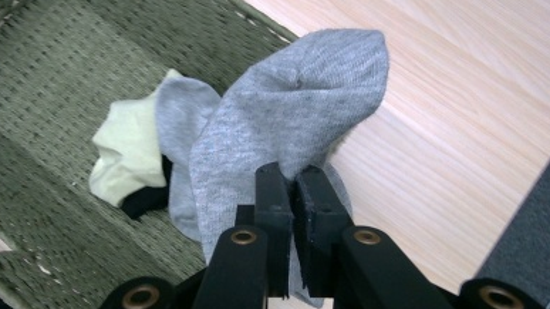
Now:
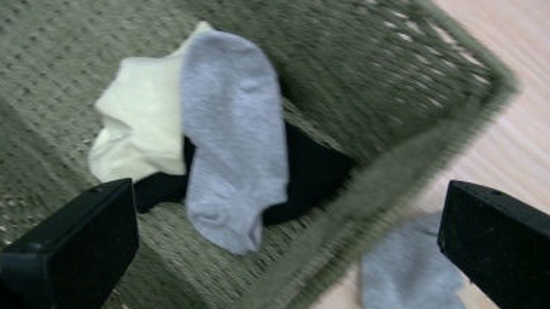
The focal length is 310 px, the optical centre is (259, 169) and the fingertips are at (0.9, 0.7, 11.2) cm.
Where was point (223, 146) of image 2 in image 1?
[191, 159]
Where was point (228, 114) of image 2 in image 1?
[193, 135]
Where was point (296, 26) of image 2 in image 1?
[242, 66]
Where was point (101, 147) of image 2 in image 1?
[99, 172]
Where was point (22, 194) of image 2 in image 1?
[35, 217]
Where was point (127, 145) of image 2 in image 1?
[119, 168]
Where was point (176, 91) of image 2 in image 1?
[153, 122]
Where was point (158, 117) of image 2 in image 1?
[141, 143]
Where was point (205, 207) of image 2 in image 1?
[184, 210]
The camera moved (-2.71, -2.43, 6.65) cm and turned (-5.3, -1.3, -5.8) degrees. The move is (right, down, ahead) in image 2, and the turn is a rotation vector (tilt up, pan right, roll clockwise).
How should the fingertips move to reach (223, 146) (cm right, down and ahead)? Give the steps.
Match in image 1: (191, 159)
Lens distortion: small
Without the rotation = (191, 159) rotated by (5.3, 1.3, 5.8) degrees = (201, 124)
Shift in x = 201 - 223 = -22 px
Pixels from centre = 201 - 259 = -58 px
Depth = (focal length * move right - pixels from centre * move ahead) / shift = (310 * (-2.71) - (-58) * 6.65) / (-22) = (-840.1 - (-385.7)) / (-22) = -454.4 / (-22) = 20.7 cm
Right of the camera = (x - centre x) * depth / focal length = (223 - 259) * 20.7 / 310 = -2.4 cm
Down from the camera = (y - centre y) * depth / focal length = (146 - 169) * 20.7 / 310 = -1.5 cm
From the fingertips = (right, down, depth) - fingertips = (-2.4, -1.5, 20.7) - (0.9, 0.7, 11.2) = (-3.3, -2.2, 9.5) cm
Would closing now pinch that exact spot? no
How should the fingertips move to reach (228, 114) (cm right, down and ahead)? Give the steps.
Match in image 1: (193, 135)
Lens distortion: small
Without the rotation = (193, 135) rotated by (5.3, 1.3, 5.8) degrees = (205, 100)
Shift in x = 205 - 228 = -23 px
Pixels from centre = 205 - 259 = -54 px
Depth = (focal length * move right - pixels from centre * move ahead) / shift = (310 * (-2.71) - (-54) * 6.65) / (-23) = (-840.1 - (-359.1)) / (-23) = -481 / (-23) = 20.9 cm
Right of the camera = (x - centre x) * depth / focal length = (228 - 259) * 20.9 / 310 = -2.1 cm
Down from the camera = (y - centre y) * depth / focal length = (114 - 169) * 20.9 / 310 = -3.7 cm
From the fingertips = (right, down, depth) - fingertips = (-2.1, -3.7, 20.9) - (0.9, 0.7, 11.2) = (-3.0, -4.4, 9.7) cm
Would closing now pinch that exact spot? no
